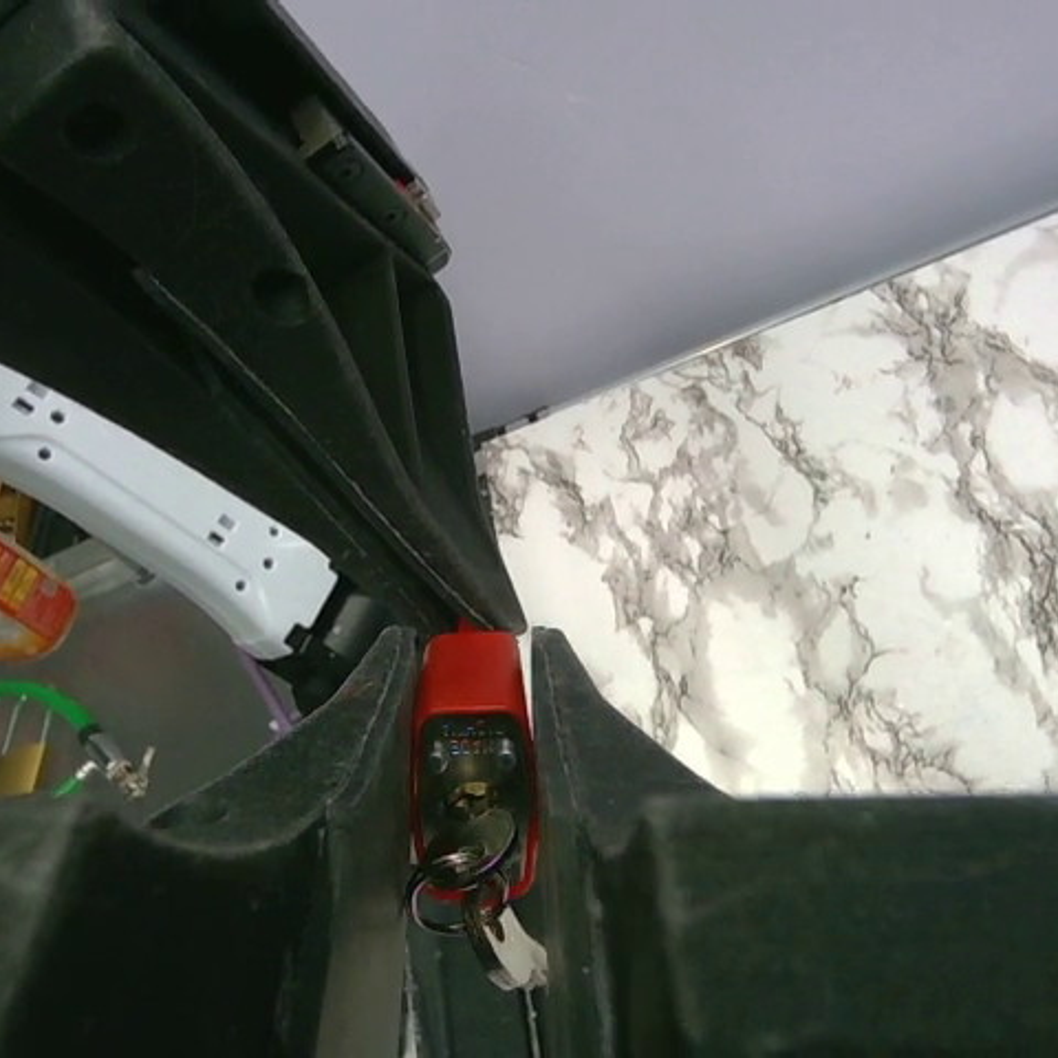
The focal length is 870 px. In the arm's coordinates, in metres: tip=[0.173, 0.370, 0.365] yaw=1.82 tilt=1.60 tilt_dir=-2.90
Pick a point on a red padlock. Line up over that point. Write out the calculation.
Red padlock: at (474, 743)
Spot straight below the gripper: (769, 1052)
Error right in the picture ≈ 0.002 m
Error up in the picture ≈ -0.021 m (as if seen from straight overhead; perspective puts the point's pixel above the landing spot)
Picture right, in the arm's axes = (cos(yaw), sin(yaw)) = (cos(1.82), sin(1.82)) = (-0.247, 0.969)
Picture up, in the arm's axes = (-sin(yaw), cos(yaw)) = (-0.969, -0.247)
Move = error right * picture right + error up * picture up = 0.002 * (-0.247, 0.969) + (-0.021) * (-0.969, -0.247) = (0.020, 0.007) m
Target = tip + move = (0.173, 0.370) + (0.020, 0.007) = (0.193, 0.377) m
Distance to move = sqrt(0.020^2 + 0.007^2) = 0.021 m
Already lined up (within 0.02 m)? 0.021 >= 0.02, so no
